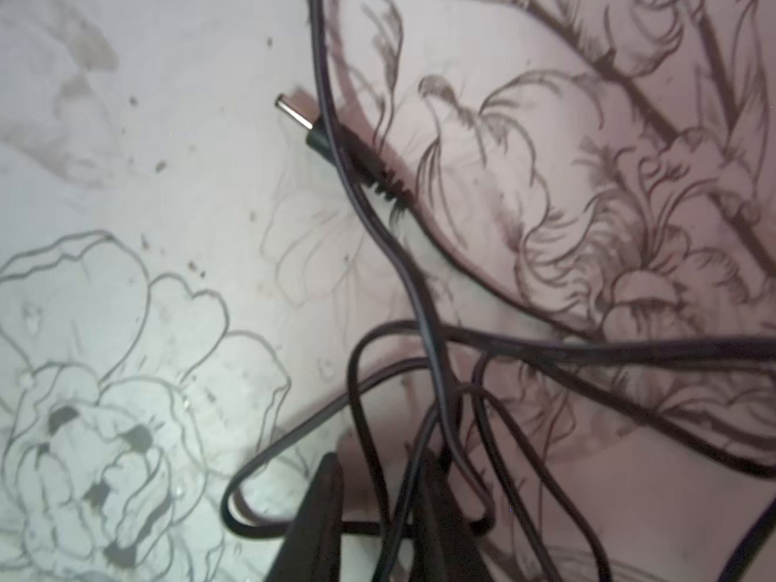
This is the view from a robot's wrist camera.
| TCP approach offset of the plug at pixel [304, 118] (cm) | 3.4 |
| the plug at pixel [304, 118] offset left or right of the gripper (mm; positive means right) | -15 |
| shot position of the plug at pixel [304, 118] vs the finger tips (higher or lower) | higher |
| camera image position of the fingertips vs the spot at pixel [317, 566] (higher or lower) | higher |
